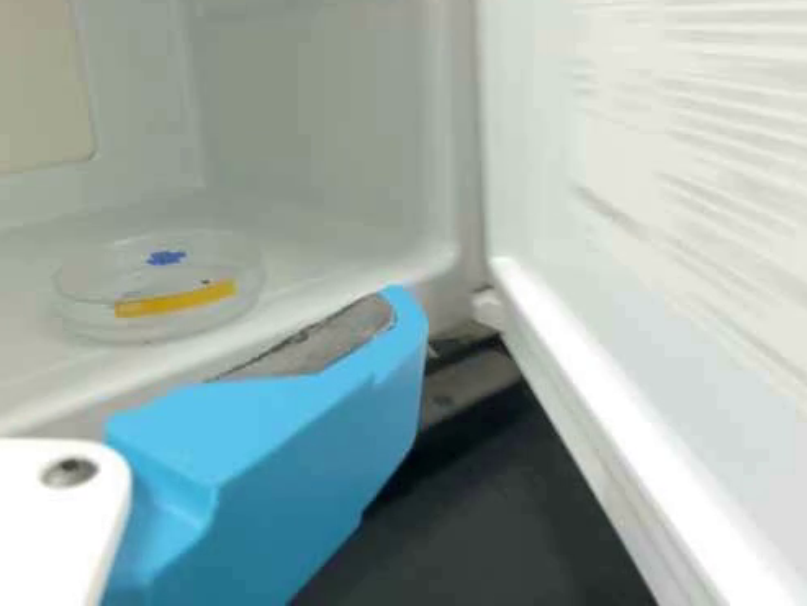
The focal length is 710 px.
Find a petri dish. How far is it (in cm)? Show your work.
Location: (159, 287)
Edge pixels: (58, 300), (263, 272)
Apparent span = √((263 - 58)² + (300 - 272)²) = 207 px
Real span ≈ 10.6 cm
Distance from the camera = focal length · real span / apparent span = 710 · 10.6 / 207 = 36.4 cm
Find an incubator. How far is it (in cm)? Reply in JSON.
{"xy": [315, 66], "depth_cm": 41.3}
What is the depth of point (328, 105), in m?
0.410
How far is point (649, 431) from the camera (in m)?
0.189
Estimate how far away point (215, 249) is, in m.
0.422
